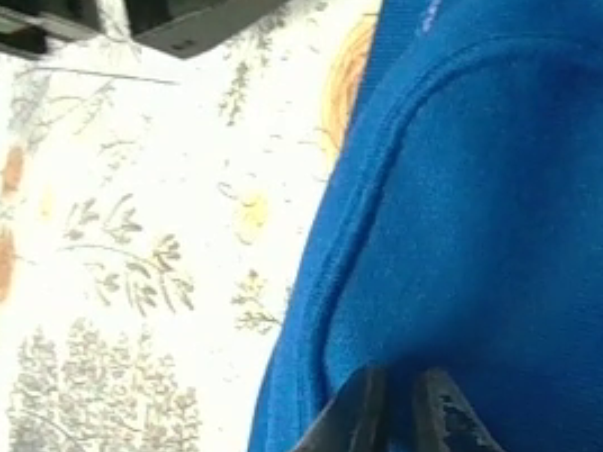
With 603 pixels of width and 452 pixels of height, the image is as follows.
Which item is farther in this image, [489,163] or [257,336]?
[257,336]

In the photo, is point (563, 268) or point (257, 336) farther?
point (257, 336)

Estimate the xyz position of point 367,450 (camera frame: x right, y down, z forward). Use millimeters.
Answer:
(8, 27, 114)

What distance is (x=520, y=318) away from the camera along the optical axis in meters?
0.147

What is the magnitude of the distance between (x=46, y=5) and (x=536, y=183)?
108 mm

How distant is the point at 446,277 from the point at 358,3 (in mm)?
82

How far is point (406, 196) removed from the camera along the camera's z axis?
160 millimetres

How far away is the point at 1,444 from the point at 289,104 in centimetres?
21.6

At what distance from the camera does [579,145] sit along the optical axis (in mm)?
143

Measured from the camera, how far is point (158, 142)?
11.48 inches

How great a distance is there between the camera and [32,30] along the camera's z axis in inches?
8.23

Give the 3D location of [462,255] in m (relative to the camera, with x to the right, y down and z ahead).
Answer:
(0.026, 0.005, 0.153)

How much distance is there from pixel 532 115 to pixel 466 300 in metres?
0.031

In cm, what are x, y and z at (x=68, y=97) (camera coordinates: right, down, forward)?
(-8.1, -4.5, 35.8)

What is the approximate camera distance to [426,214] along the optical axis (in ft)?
0.516

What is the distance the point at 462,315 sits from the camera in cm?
15.3

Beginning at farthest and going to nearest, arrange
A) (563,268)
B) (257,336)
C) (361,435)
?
1. (257,336)
2. (563,268)
3. (361,435)

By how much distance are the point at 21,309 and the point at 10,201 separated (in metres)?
0.048

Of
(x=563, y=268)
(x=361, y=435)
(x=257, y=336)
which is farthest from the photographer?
(x=257, y=336)

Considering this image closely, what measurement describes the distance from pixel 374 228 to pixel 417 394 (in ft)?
0.136

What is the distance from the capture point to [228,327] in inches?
9.70

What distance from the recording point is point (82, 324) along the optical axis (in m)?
0.325

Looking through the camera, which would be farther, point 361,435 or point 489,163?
point 489,163
